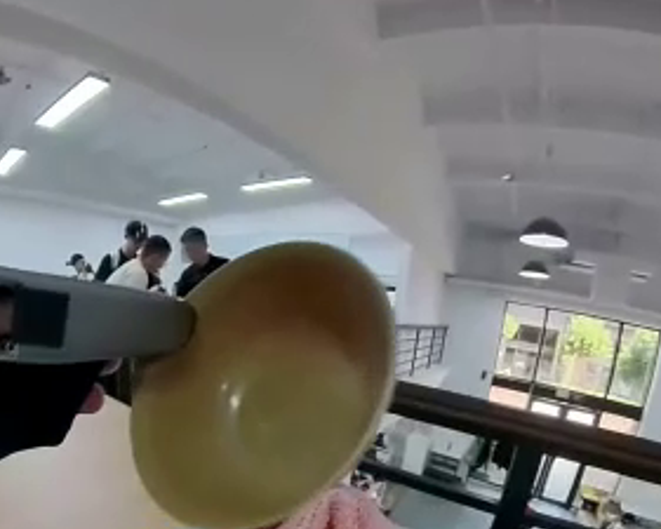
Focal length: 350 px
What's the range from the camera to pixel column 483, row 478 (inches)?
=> Around 294.5 in
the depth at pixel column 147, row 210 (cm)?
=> Around 749.7 cm
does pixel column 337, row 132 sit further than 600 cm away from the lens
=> No
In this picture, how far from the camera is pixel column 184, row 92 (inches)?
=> Around 71.8 in
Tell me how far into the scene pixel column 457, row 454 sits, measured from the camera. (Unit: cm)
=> Around 774.8 cm
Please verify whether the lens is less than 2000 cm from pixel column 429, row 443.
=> Yes
